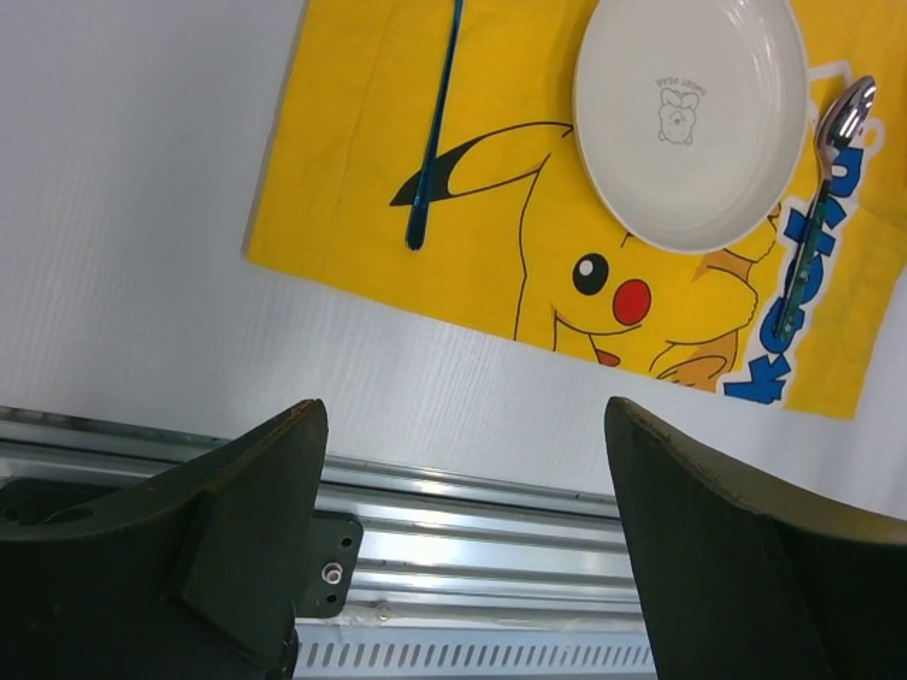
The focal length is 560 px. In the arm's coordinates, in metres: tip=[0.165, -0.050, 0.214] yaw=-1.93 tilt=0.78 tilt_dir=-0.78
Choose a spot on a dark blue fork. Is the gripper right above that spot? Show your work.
Dark blue fork: at (417, 223)
Where the gripper would land: (342, 320)
Offset right in the picture ~ 0.048 m
Offset up in the picture ~ 0.057 m
Picture right, in the arm's axes = (cos(yaw), sin(yaw)) = (cos(-1.93), sin(-1.93)) = (-0.352, -0.936)
Picture up, in the arm's axes = (-sin(yaw), cos(yaw)) = (0.936, -0.352)
Move = offset right * picture right + offset up * picture up = 0.048 * (-0.352, -0.936) + 0.057 * (0.936, -0.352) = (0.036, -0.065) m
New position = tip + move = (0.165, -0.050) + (0.036, -0.065) = (0.201, -0.115) m
Distance to move = sqrt(0.036**2 + (-0.065)**2) = 0.074 m
Lined up (within 0.02 m)? 0.074 >= 0.02, so no
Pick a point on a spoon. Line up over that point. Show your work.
Spoon: at (839, 128)
Where the gripper would land: (342, 320)
Offset right in the picture ~ 0.389 m
Offset up in the picture ~ 0.133 m
Picture right, in the arm's axes = (cos(yaw), sin(yaw)) = (cos(-1.93), sin(-1.93)) = (-0.352, -0.936)
Picture up, in the arm's axes = (-sin(yaw), cos(yaw)) = (0.936, -0.352)
Move = offset right * picture right + offset up * picture up = 0.389 * (-0.352, -0.936) + 0.133 * (0.936, -0.352) = (-0.012, -0.411) m
New position = tip + move = (0.165, -0.050) + (-0.012, -0.411) = (0.153, -0.461) m
Distance to move = sqrt((-0.012)**2 + (-0.411)**2) = 0.411 m
Already lined up (within 0.02 m)? 0.411 >= 0.02, so no
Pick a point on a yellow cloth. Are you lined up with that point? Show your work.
Yellow cloth: at (515, 213)
Where the gripper would land: (342, 320)
Offset right in the picture ~ 0.115 m
Offset up in the picture ~ 0.064 m
Picture right, in the arm's axes = (cos(yaw), sin(yaw)) = (cos(-1.93), sin(-1.93)) = (-0.352, -0.936)
Picture up, in the arm's axes = (-sin(yaw), cos(yaw)) = (0.936, -0.352)
Move = offset right * picture right + offset up * picture up = 0.115 * (-0.352, -0.936) + 0.064 * (0.936, -0.352) = (0.019, -0.130) m
New position = tip + move = (0.165, -0.050) + (0.019, -0.130) = (0.184, -0.180) m
Distance to move = sqrt(0.019**2 + (-0.130)**2) = 0.131 m
Lined up (within 0.02 m)? 0.131 >= 0.02, so no
